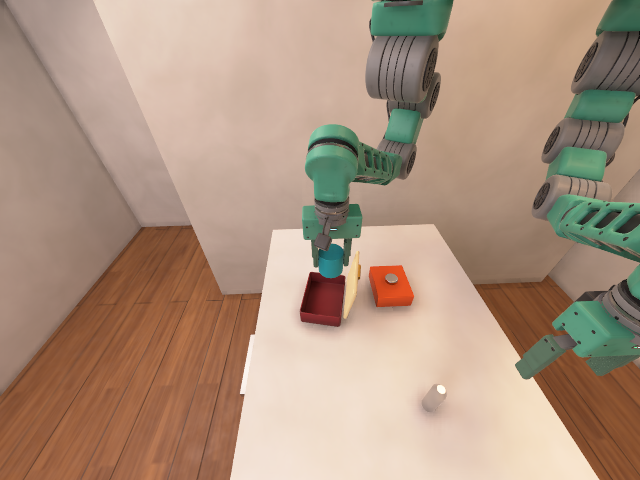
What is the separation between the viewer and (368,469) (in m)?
0.489

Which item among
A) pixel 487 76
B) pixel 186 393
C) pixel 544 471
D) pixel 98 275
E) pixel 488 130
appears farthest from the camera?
pixel 98 275

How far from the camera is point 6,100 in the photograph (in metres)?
1.438

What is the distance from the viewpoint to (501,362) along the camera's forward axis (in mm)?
640

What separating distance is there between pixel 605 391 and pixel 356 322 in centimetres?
165.9

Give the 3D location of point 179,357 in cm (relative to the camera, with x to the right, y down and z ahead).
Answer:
(-85.8, 71.7, 151.0)

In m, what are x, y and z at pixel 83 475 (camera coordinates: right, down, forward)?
(-1.065, 1.060, 1.114)

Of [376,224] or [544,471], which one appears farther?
[376,224]

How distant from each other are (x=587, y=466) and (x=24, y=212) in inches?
102.93

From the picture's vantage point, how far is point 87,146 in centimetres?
194.8

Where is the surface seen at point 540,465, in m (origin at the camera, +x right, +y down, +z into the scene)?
(0.436, 0.446, 0.490)

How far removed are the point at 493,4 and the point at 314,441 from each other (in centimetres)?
144.5

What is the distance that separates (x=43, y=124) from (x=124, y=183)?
2.095ft

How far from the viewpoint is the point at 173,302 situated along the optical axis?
1.817 m

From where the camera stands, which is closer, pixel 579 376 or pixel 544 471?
pixel 544 471

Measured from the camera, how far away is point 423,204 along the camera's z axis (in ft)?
4.617

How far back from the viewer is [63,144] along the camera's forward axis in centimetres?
176.0

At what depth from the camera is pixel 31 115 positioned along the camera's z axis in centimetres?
156.4

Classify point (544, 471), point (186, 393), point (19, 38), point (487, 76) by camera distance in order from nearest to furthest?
point (544, 471) → point (487, 76) → point (186, 393) → point (19, 38)

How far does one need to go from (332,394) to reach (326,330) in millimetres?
165

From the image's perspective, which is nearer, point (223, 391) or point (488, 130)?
point (488, 130)

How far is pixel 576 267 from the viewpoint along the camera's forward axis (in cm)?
174.7

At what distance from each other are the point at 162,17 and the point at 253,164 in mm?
581
